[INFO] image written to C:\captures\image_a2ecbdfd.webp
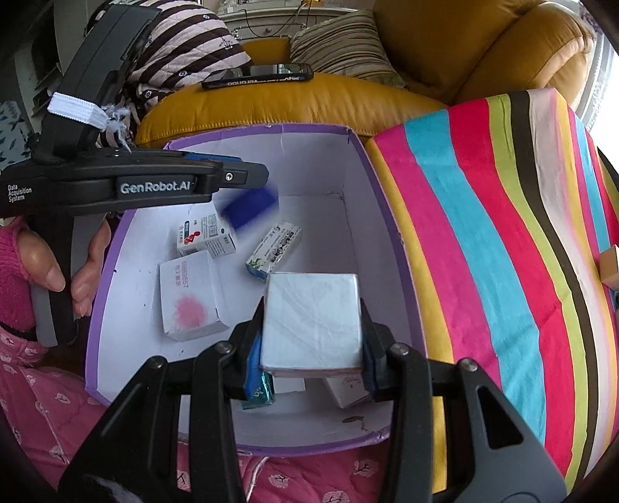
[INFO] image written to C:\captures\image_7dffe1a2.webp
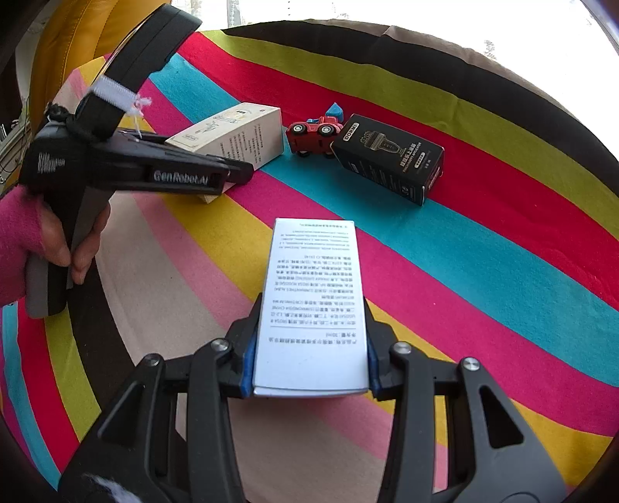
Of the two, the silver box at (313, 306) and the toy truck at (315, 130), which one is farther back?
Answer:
toy truck
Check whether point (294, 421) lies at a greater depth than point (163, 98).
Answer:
no
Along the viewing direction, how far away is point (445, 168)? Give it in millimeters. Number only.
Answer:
178
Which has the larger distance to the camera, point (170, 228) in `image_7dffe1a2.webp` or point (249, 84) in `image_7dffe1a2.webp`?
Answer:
point (249, 84) in `image_7dffe1a2.webp`
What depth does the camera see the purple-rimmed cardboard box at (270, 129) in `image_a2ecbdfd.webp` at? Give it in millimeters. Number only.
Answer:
267
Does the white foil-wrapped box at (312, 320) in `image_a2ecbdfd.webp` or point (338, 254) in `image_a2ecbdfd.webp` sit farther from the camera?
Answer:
point (338, 254) in `image_a2ecbdfd.webp`
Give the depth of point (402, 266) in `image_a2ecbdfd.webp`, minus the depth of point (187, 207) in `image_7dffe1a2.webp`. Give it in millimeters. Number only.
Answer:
-30
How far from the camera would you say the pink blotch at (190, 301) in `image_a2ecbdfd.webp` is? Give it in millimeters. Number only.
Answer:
224
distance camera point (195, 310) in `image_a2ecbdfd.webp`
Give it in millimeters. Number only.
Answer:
219
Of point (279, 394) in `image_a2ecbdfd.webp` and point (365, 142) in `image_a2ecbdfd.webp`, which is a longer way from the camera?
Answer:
point (365, 142) in `image_a2ecbdfd.webp`
